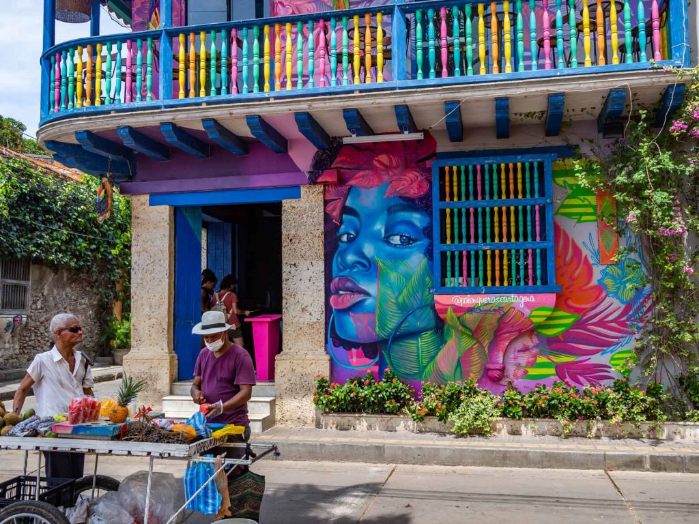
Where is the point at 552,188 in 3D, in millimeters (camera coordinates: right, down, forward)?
(2660, -961, 8281)

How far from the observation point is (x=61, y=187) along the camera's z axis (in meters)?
17.9

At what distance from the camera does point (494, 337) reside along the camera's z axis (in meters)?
8.45

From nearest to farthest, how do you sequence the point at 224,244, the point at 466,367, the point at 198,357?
the point at 198,357
the point at 466,367
the point at 224,244

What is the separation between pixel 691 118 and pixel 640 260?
1.84 metres

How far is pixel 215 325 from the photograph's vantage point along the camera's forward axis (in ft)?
16.9

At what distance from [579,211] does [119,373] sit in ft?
44.2

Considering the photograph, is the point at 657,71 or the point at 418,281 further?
the point at 418,281

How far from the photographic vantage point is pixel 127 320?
69.2 ft

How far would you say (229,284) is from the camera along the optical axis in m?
10.5

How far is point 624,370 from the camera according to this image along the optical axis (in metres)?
7.99

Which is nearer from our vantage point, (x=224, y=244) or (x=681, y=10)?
(x=681, y=10)

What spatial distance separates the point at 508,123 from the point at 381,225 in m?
2.19

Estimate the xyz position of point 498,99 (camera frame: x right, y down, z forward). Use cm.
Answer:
(180, -196, 763)

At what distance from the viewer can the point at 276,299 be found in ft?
44.5

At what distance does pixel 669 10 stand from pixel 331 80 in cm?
410

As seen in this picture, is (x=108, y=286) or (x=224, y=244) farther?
(x=108, y=286)

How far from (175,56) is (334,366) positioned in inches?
195

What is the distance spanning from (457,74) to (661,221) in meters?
3.02

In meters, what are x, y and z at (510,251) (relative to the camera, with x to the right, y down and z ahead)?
(2.11, -0.14, 8.29)

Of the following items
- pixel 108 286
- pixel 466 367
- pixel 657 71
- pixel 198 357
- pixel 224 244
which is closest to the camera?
pixel 198 357

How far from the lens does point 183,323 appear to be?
998cm

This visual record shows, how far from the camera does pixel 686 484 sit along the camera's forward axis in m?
6.53
